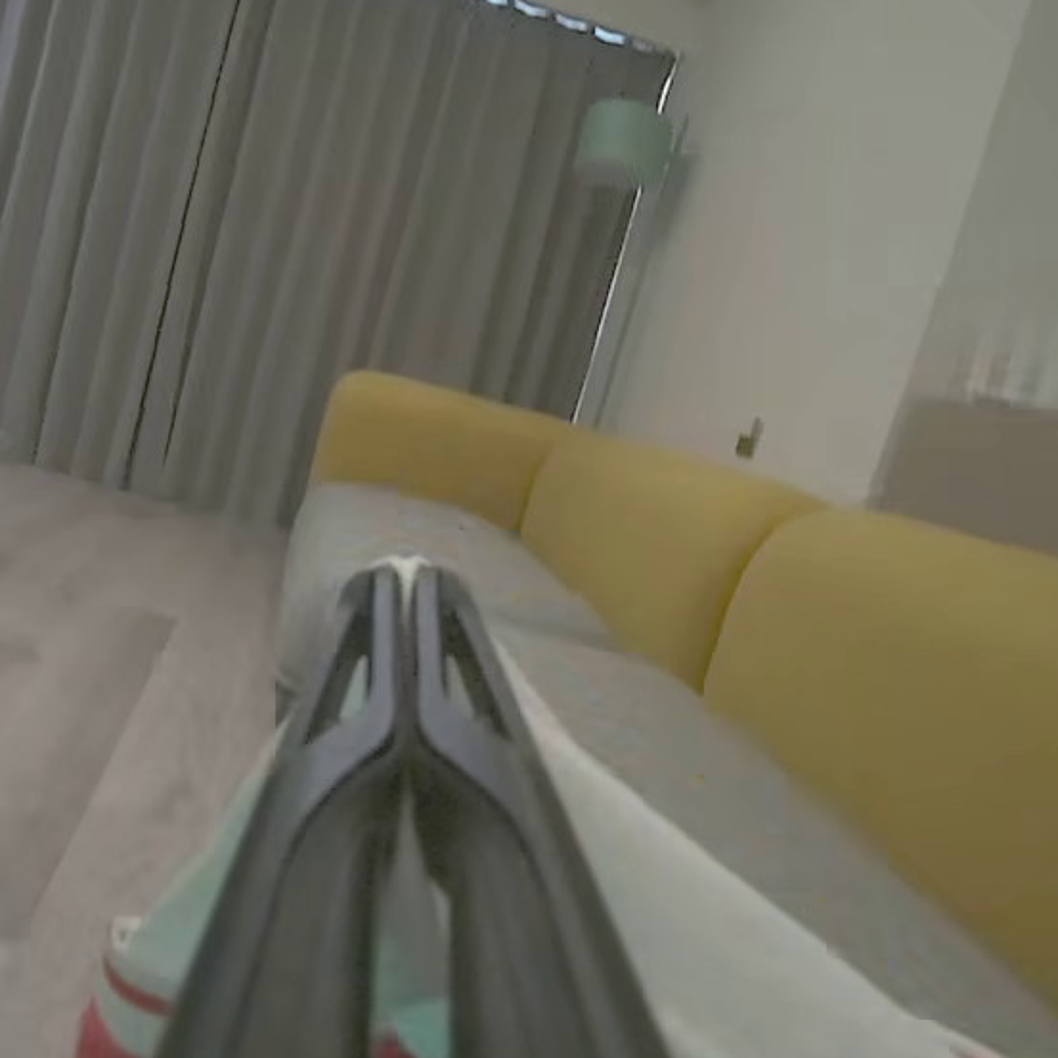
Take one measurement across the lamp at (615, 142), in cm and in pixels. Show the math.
True size ≈ 29.3 cm
Edges: (580, 135), (674, 154)
Apparent size = sqrt((674 - 580)^2 + (154 - 135)^2) = 96 px
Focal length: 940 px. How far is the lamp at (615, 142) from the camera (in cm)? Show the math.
Distance = focal length * true size / apparent size = 940 * 29.3 / 96 = 286.9 cm
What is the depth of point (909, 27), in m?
1.920
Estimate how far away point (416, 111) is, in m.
3.255
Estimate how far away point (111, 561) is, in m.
2.401
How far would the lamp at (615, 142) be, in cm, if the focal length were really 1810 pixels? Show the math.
Distance = focal length * true size / apparent size = 1810 * 29.3 / 96 = 552.4 cm
